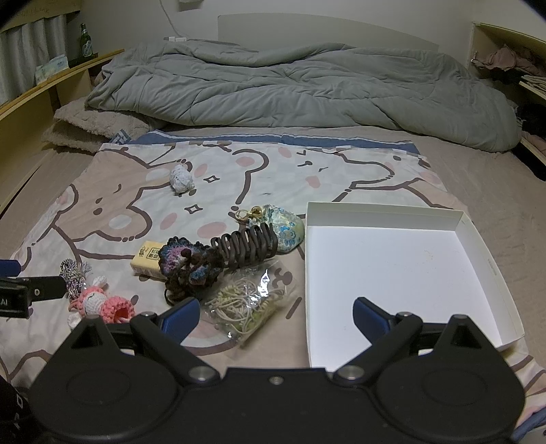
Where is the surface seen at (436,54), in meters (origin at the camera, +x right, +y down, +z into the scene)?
(0.758, -0.877, 0.800)

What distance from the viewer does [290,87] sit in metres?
0.773

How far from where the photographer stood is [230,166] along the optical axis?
0.566 m

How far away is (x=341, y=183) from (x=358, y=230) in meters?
0.146

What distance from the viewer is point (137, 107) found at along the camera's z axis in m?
0.673

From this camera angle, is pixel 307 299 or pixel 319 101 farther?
pixel 319 101

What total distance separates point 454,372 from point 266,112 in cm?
84.0

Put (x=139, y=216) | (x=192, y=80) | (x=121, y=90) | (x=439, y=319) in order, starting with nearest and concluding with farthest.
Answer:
1. (x=439, y=319)
2. (x=139, y=216)
3. (x=121, y=90)
4. (x=192, y=80)

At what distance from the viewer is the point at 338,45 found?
2.955 ft

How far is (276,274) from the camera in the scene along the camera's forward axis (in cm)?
36.9

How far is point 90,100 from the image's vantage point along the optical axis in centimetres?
58.7

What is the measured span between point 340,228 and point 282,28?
1.114m

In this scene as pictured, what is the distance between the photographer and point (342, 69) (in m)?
0.863

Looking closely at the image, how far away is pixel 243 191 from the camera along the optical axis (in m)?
0.508

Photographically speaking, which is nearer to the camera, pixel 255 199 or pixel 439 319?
pixel 439 319

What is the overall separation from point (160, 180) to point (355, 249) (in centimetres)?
45.6

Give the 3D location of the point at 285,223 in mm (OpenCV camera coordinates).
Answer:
(11, -22, 412)

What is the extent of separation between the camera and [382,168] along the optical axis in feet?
1.868

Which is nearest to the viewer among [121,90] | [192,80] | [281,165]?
[281,165]

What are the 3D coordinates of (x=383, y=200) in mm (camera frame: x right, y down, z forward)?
(214, -74, 486)

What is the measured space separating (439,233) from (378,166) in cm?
23.7

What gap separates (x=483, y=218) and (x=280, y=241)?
51.9 centimetres
